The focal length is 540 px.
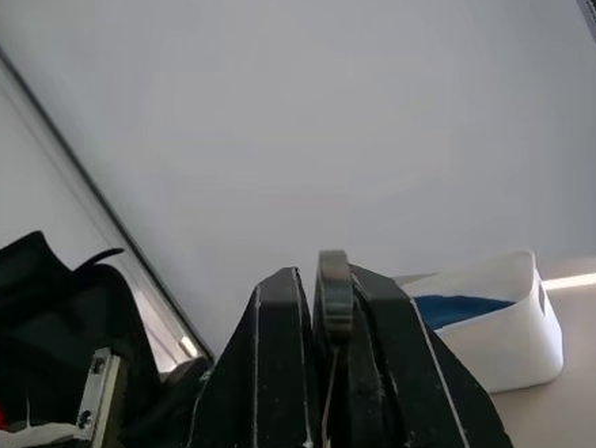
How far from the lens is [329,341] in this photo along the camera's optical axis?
0.071m

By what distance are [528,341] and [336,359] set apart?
402 millimetres

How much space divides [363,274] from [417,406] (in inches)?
1.09

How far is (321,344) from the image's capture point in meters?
0.074

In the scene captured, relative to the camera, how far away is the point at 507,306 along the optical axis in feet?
1.409

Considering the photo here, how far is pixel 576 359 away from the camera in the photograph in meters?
0.431

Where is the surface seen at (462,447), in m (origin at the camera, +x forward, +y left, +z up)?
(0.059, -0.018, -0.024)

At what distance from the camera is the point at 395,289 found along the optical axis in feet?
0.268

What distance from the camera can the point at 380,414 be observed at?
0.208ft

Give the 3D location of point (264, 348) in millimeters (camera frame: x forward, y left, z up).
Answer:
(68, 4, -16)

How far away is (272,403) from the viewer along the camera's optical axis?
0.061 metres

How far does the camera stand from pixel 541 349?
1.394 feet

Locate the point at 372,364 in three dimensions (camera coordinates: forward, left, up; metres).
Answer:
(0.069, -0.010, -0.018)

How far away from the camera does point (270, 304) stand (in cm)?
7.6
